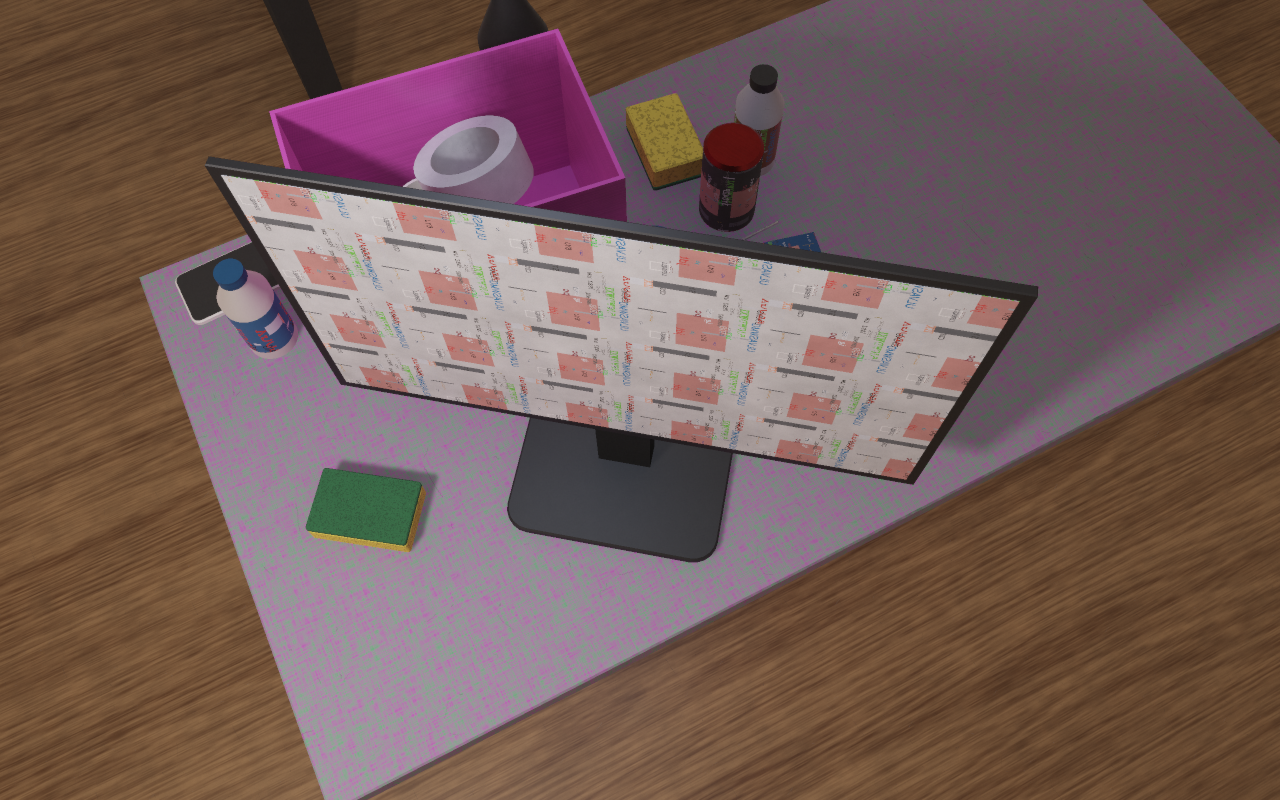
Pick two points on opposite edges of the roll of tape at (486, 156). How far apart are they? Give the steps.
Physical span ≈ 11.9 cm
Endpoints: (423, 147), (531, 164)
Span in the image = √((531 - 423)² + (164 - 147)²) = 109 px
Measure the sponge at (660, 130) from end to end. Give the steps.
Physical span ≈ 11.0 cm
Endpoints: (648, 101), (683, 182)
Span in the image = √((683 - 648)² + (182 - 101)²) = 88 px
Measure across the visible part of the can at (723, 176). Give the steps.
Physical span ≈ 6.4 cm
Endpoints: (701, 175), (759, 179)
Span in the image = √((759 - 701)² + (179 - 175)²) = 58 px
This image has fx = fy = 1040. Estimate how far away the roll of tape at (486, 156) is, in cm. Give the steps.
Distance = focal length · physical span / span in the image = 1040 · 11.9 / 109 = 113.5 cm
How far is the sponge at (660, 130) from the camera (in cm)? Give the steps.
Distance = focal length · physical span / span in the image = 1040 · 11.0 / 88 = 130.0 cm
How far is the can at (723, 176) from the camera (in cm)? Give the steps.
Distance = focal length · physical span / span in the image = 1040 · 6.4 / 58 = 114.8 cm
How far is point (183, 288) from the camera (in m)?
1.189
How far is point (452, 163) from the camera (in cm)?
110.9
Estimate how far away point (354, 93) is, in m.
1.040
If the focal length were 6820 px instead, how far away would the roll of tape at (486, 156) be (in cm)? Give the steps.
Distance = focal length · physical span / span in the image = 6820 · 11.9 / 109 = 744.6 cm
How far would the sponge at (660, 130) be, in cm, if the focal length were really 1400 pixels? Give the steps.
Distance = focal length · physical span / span in the image = 1400 · 11.0 / 88 = 175.0 cm
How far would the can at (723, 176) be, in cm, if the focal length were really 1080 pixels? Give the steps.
Distance = focal length · physical span / span in the image = 1080 · 6.4 / 58 = 119.2 cm
